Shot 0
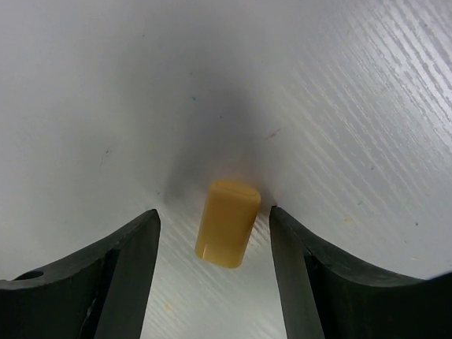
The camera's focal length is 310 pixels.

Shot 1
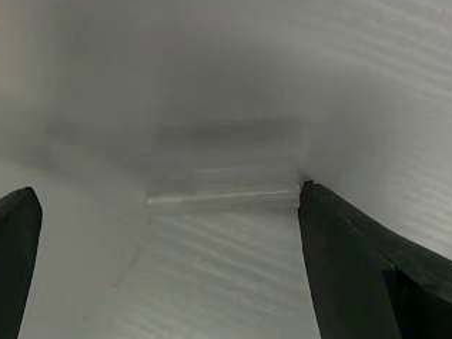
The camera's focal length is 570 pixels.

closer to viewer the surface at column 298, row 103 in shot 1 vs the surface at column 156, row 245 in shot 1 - the surface at column 298, row 103 in shot 1
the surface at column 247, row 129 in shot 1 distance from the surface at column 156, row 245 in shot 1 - 4.8 cm
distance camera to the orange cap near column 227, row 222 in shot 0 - 13.7 cm
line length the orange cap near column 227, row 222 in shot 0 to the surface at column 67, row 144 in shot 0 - 9.0 cm
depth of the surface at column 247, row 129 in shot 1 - 15.1 cm
